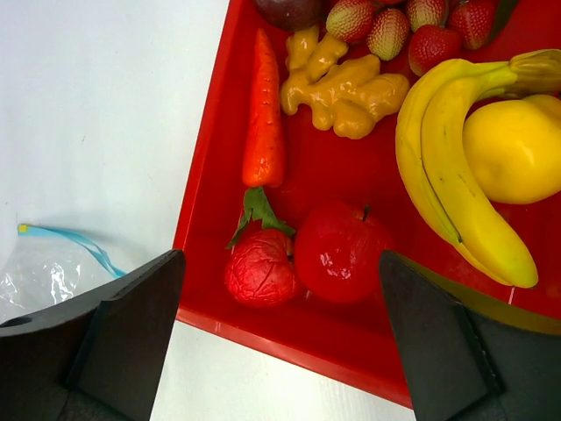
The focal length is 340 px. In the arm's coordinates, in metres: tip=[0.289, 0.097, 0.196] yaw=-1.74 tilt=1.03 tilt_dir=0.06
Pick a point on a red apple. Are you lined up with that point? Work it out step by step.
Red apple: pixel (340, 252)
Going straight down, the gripper lands at: (336, 257)
Offset right in the picture ≈ 0.003 m
Offset up in the picture ≈ 0.004 m
Picture right, in the arm's axes = (cos(yaw), sin(yaw)) = (cos(-1.74), sin(-1.74)) = (-0.168, -0.986)
Picture up, in the arm's axes = (-sin(yaw), cos(yaw)) = (0.986, -0.168)
Move = offset right × picture right + offset up × picture up = 0.003 × (-0.168, -0.986) + 0.004 × (0.986, -0.168) = (0.003, -0.004) m
New position = tip + move = (0.289, 0.097) + (0.003, -0.004) = (0.292, 0.093) m
Length of the move = √(0.003² + (-0.004)²) = 0.005 m
Lined up (within 0.02 m)? 0.005 < 0.02, so yes
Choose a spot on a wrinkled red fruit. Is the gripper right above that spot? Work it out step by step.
Wrinkled red fruit: pixel (261, 266)
Going straight down, the gripper lands at: (336, 257)
Offset right in the picture ≈ -0.061 m
Offset up in the picture ≈ -0.007 m
Picture right, in the arm's axes = (cos(yaw), sin(yaw)) = (cos(-1.74), sin(-1.74)) = (-0.168, -0.986)
Picture up, in the arm's axes = (-sin(yaw), cos(yaw)) = (0.986, -0.168)
Move = offset right × picture right + offset up × picture up = -0.061 × (-0.168, -0.986) + (-0.007) × (0.986, -0.168) = (0.003, 0.061) m
New position = tip + move = (0.289, 0.097) + (0.003, 0.061) = (0.292, 0.158) m
Length of the move = √(0.003² + 0.061²) = 0.061 m
Lined up (within 0.02 m)? 0.061 ≥ 0.02, so no
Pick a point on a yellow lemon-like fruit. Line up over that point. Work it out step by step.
Yellow lemon-like fruit: pixel (513, 149)
Going straight down, the gripper lands at: (336, 257)
Offset right in the picture ≈ 0.119 m
Offset up in the picture ≈ 0.068 m
Picture right, in the arm's axes = (cos(yaw), sin(yaw)) = (cos(-1.74), sin(-1.74)) = (-0.168, -0.986)
Picture up, in the arm's axes = (-sin(yaw), cos(yaw)) = (0.986, -0.168)
Move = offset right × picture right + offset up × picture up = 0.119 × (-0.168, -0.986) + 0.068 × (0.986, -0.168) = (0.047, -0.129) m
New position = tip + move = (0.289, 0.097) + (0.047, -0.129) = (0.336, -0.032) m
Length of the move = √(0.047² + (-0.129)²) = 0.137 m
Lined up before moving (within 0.02 m)? 0.137 ≥ 0.02, so no
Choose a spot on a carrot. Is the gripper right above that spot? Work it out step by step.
Carrot: pixel (263, 114)
Going straight down, the gripper lands at: (336, 257)
Offset right in the picture ≈ -0.064 m
Offset up in the picture ≈ 0.124 m
Picture right, in the arm's axes = (cos(yaw), sin(yaw)) = (cos(-1.74), sin(-1.74)) = (-0.168, -0.986)
Picture up, in the arm's axes = (-sin(yaw), cos(yaw)) = (0.986, -0.168)
Move = offset right × picture right + offset up × picture up = -0.064 × (-0.168, -0.986) + 0.124 × (0.986, -0.168) = (0.133, 0.042) m
New position = tip + move = (0.289, 0.097) + (0.133, 0.042) = (0.422, 0.139) m
Length of the move = √(0.133² + 0.042²) = 0.139 m
Lined up (within 0.02 m)? 0.139 ≥ 0.02, so no
